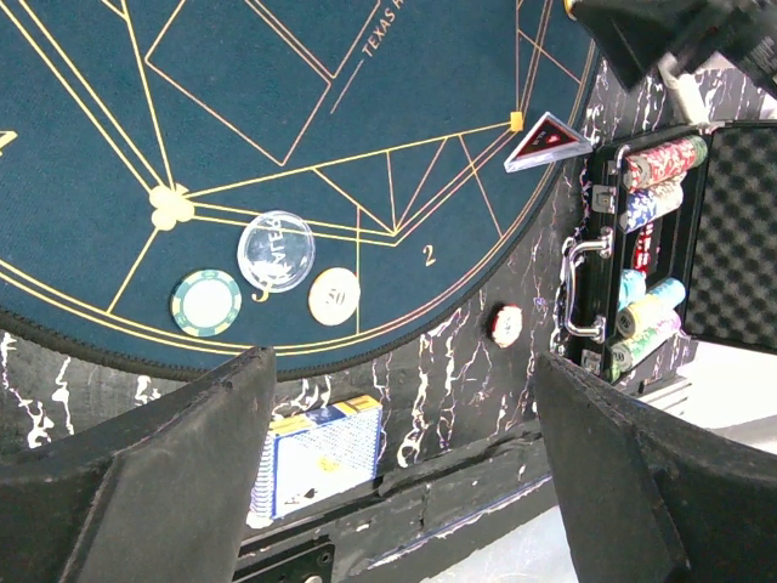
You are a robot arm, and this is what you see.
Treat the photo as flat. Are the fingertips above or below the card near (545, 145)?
In the photo, the fingertips are below the card near (545, 145).
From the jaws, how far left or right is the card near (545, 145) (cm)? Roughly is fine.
12cm to the right or so.
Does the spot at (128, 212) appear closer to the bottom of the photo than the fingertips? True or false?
False.
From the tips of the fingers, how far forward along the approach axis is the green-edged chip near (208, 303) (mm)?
Around 107mm forward.
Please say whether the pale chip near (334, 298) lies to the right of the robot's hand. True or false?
False.
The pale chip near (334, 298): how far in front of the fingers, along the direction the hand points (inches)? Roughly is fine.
Roughly 6in.
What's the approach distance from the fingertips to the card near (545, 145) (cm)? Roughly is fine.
30cm in the pointing direction.
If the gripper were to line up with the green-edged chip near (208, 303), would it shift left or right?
Left, as far as I can tell.
